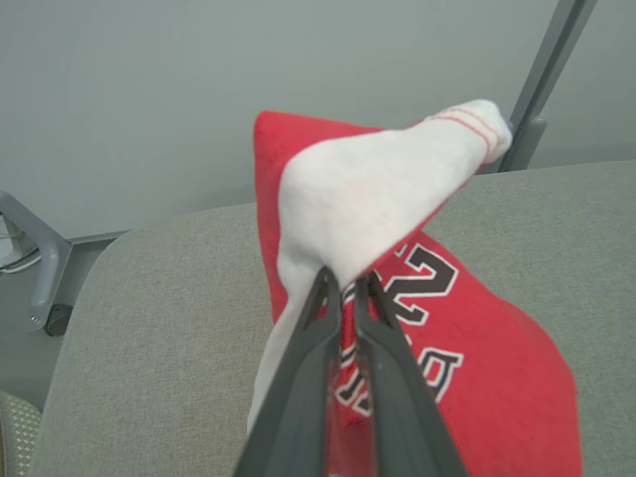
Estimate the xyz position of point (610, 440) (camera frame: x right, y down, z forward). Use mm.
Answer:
(213, 149, 233)

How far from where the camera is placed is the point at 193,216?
41.7 cm

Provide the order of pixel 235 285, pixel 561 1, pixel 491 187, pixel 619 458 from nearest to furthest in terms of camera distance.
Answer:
pixel 619 458 → pixel 235 285 → pixel 491 187 → pixel 561 1

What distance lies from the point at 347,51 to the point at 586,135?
0.559 meters

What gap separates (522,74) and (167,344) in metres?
0.641

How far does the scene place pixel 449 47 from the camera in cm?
50.0

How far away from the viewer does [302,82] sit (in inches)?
20.91

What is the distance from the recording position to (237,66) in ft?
1.652

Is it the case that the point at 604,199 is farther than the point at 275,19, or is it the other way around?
the point at 275,19

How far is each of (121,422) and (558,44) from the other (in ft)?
2.407

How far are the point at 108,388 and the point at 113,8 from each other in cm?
42.7

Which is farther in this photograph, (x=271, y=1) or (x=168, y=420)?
(x=271, y=1)

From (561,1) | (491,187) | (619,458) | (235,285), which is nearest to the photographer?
(619,458)

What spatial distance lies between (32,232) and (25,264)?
0.093 meters

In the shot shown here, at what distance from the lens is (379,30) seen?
47.3 centimetres

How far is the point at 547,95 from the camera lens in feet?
1.940

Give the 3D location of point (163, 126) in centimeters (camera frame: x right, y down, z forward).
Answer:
(-24.4, -17.8, 57.4)

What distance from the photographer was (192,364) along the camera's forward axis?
30.0 cm

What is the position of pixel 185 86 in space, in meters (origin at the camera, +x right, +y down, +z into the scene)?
(-0.192, -0.222, 0.522)

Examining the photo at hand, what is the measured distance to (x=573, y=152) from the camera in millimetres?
718

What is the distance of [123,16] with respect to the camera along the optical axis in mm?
438

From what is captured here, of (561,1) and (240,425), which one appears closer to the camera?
(240,425)

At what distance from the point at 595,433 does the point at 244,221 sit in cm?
36.7
